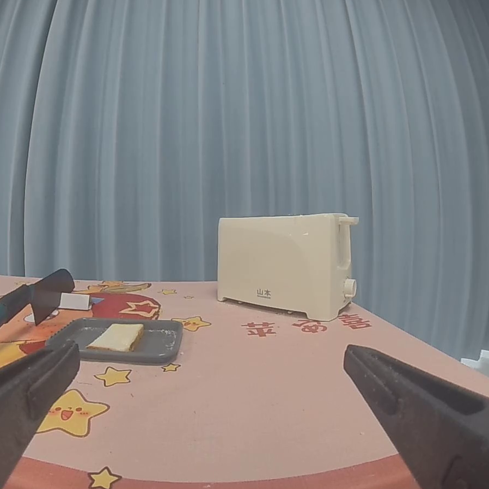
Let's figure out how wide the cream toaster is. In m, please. About 0.150 meters across.
